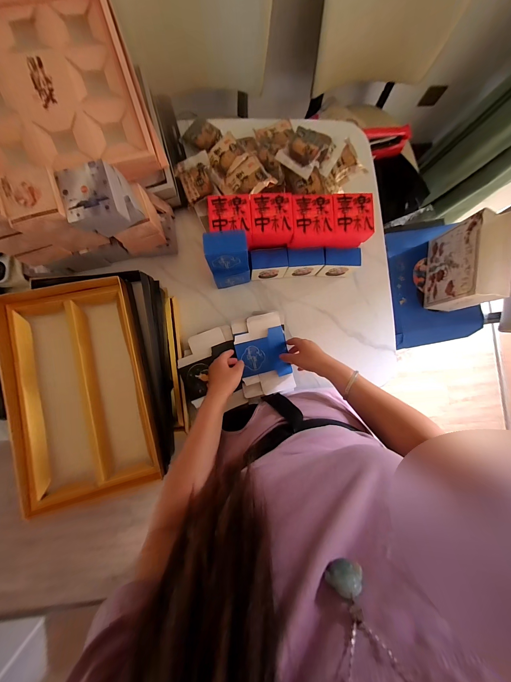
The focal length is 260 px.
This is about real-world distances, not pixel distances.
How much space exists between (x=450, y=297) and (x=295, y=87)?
104.6 cm

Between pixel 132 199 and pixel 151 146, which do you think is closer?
pixel 132 199

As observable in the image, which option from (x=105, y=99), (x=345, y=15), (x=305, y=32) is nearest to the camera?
(x=105, y=99)

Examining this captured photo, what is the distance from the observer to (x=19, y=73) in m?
0.474

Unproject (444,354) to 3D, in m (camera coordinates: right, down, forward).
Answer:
(1.109, 0.082, 1.517)

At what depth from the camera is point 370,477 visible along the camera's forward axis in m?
0.253

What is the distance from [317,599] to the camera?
182 mm

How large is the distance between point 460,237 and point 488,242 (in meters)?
0.079

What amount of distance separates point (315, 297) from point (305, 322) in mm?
71

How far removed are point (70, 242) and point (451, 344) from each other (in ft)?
5.932

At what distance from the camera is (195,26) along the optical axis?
713 millimetres

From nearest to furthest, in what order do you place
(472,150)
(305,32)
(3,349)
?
(3,349) < (305,32) < (472,150)

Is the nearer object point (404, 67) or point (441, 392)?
point (404, 67)

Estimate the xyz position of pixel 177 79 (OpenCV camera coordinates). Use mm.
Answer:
(-240, -805, 794)

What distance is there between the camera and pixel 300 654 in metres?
0.156

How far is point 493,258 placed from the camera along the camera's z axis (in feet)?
2.557

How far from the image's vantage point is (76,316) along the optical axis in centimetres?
49.1

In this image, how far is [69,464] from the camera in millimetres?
511

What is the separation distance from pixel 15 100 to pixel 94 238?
0.263 meters

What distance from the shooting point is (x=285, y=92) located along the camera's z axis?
1.075 meters

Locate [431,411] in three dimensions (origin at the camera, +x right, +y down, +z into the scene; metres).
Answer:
(0.995, 0.398, 1.458)

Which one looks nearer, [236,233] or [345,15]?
[236,233]

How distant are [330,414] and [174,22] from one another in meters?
1.078
